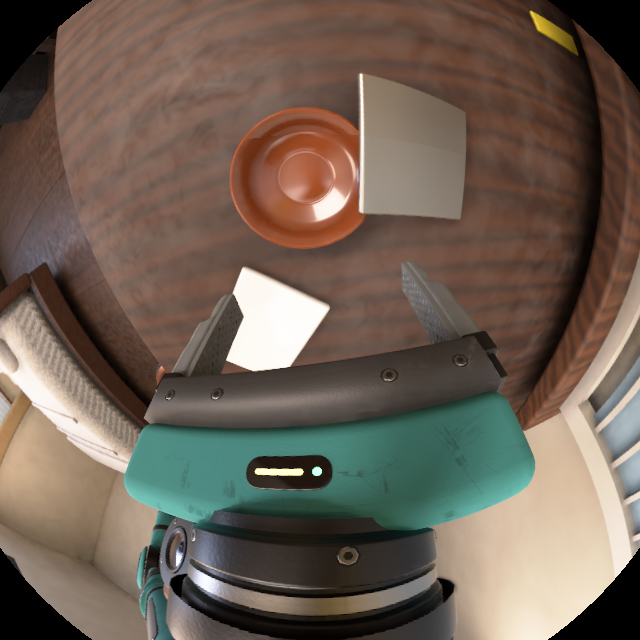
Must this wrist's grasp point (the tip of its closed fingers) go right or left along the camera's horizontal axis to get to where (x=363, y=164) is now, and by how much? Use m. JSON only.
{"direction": "right", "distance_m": 0.031}

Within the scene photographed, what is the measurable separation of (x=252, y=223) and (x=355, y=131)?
0.10 meters

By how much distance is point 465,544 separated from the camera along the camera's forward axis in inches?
26.61

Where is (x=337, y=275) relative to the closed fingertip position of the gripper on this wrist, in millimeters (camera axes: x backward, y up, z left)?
(-81, 25, -19)

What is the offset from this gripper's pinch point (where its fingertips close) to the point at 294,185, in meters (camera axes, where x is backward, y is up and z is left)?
(-0.023, 0.092, 0.019)

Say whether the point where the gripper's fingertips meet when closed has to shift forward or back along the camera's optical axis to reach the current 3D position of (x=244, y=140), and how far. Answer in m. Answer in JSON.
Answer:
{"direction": "back", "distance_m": 0.024}

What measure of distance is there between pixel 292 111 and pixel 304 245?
0.10 m

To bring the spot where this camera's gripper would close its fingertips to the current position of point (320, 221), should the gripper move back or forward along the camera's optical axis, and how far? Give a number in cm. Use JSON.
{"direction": "forward", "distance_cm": 3.6}

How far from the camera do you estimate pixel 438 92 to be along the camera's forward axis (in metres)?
0.12

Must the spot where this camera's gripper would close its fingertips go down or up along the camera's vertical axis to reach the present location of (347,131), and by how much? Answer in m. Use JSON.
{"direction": "up", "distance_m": 0.115}

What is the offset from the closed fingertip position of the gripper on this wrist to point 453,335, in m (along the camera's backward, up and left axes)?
(0.070, -0.025, -0.053)

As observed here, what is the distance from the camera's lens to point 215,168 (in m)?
0.17

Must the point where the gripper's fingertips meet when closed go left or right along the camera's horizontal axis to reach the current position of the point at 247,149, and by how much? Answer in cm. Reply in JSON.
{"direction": "left", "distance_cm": 5.1}

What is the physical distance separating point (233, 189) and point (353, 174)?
0.308ft

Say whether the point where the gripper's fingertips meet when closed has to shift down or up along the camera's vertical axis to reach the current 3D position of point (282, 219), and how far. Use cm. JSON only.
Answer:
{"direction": "up", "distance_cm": 6.5}

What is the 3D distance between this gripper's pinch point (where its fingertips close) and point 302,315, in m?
0.10

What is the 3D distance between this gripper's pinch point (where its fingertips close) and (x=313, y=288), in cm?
9.0

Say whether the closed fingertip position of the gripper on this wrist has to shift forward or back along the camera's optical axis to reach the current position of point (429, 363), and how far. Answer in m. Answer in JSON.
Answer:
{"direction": "back", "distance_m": 0.093}

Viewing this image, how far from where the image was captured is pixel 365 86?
0.328 feet

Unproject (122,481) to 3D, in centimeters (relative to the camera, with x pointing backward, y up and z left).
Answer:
(-247.2, -291.1, 356.0)
